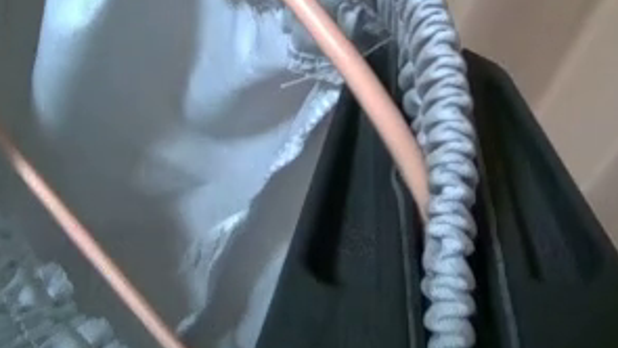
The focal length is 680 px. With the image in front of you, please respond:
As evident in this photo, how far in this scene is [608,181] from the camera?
0.657 meters

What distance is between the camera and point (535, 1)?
23.48 inches

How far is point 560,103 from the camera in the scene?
0.644 metres

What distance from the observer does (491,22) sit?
2.109 ft
